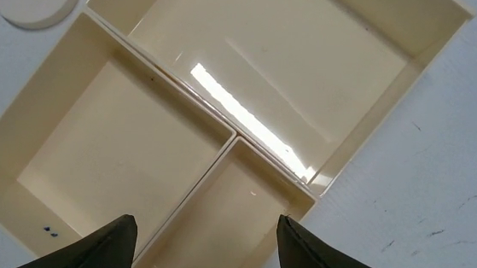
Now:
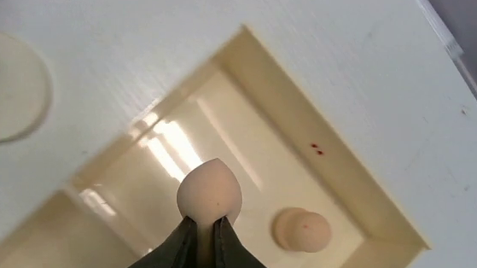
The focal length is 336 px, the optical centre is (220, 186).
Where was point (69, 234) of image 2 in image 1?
[109, 92]
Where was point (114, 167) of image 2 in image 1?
[139, 27]
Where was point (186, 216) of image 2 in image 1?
on the gripper
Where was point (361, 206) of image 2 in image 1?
[391, 11]
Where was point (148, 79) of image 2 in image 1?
out of view
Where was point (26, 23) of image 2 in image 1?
out of view
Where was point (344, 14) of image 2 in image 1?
out of view
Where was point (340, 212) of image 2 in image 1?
[374, 35]
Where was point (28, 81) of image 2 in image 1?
out of view
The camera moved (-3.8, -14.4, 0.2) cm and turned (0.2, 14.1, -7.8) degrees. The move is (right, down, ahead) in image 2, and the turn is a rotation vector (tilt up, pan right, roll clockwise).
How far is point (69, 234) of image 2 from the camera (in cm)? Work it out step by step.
In image 1: (109, 92)
Lens distortion: small
With the camera's turn undone = (109, 92) rotated by (-0.2, -14.1, 7.8) degrees = (24, 60)
Disparity in y = 60 - 234 = -174 px
Pixels from centre = 60 - 186 = -126 px
Depth = (focal length * move down - pixels from centre * move ahead) / disparity = (336 * (-14.4) - (-126) * 0.2) / (-174) = (-4838.4 - (-25.2)) / (-174) = -4813.2 / (-174) = 27.7 cm
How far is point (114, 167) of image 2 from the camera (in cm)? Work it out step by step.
In image 1: (139, 27)
Lens distortion: small
With the camera's turn undone = (139, 27) rotated by (-0.2, -14.1, 7.8) degrees = (70, -2)
Disparity in y = -2 - 167 = -169 px
Pixels from centre = -2 - 186 = -188 px
Depth = (focal length * move down - pixels from centre * move ahead) / disparity = (336 * (-14.4) - (-188) * 0.2) / (-169) = (-4838.4 - (-37.6)) / (-169) = -4800.8 / (-169) = 28.4 cm
